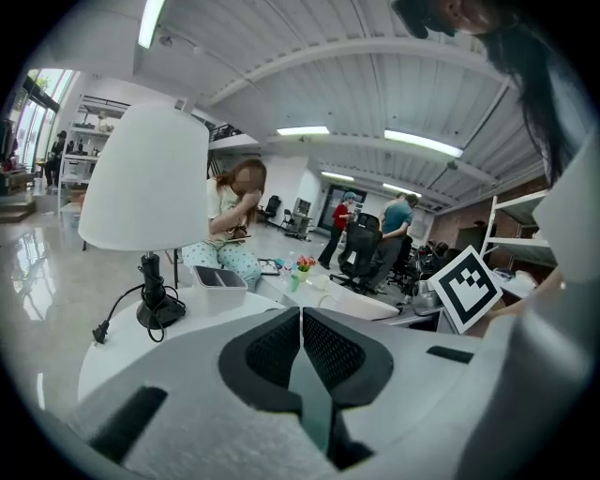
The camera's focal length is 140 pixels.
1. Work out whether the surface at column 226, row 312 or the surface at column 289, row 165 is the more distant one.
the surface at column 289, row 165
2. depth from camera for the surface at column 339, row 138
2766 millimeters
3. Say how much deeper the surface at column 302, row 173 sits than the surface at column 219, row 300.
4182 millimeters
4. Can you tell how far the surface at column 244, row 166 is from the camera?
763 millimeters
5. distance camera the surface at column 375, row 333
60 millimeters
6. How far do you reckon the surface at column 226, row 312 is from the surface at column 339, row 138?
3671 millimeters
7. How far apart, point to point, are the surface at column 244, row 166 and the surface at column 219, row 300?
769 millimeters
